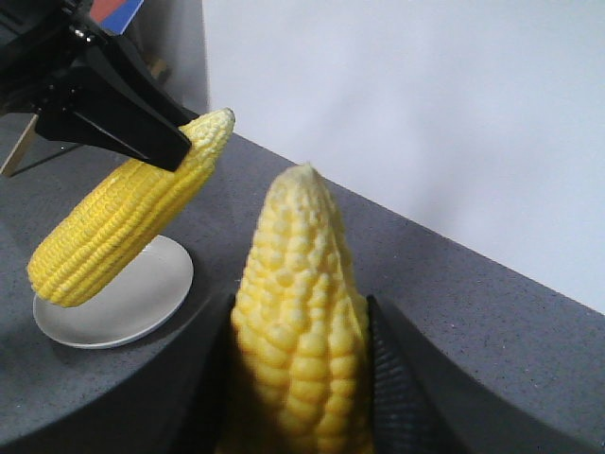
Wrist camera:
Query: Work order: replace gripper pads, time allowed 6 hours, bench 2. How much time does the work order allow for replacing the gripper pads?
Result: The work order allows 6 hours.
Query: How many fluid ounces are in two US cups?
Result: There are 16 US fluid ounces in two US cups.
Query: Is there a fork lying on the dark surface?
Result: No, there isn't.
Query: Compute the depth of point <58, 91> in camera coordinates. Tell me briefly.
Result: Around 0.251 meters.
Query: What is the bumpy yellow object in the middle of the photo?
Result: It is an ear of corn, which looks like a toy.
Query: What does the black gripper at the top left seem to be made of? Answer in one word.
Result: Plastic
